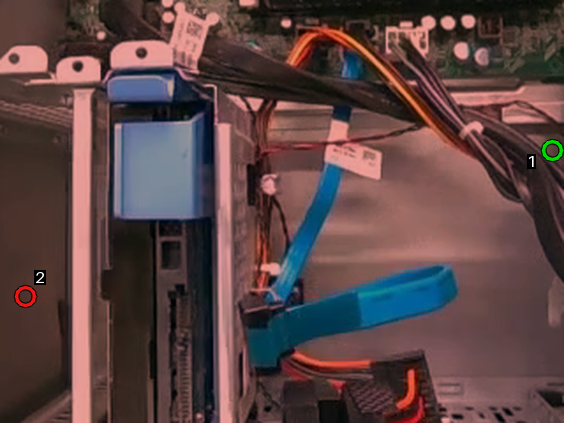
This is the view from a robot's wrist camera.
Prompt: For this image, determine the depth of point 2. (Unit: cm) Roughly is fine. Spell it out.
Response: twenty-nine centimetres

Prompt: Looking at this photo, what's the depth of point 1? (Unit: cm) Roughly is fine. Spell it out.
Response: thirty-two centimetres

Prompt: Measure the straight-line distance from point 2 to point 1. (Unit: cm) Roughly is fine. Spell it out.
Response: twenty-four centimetres

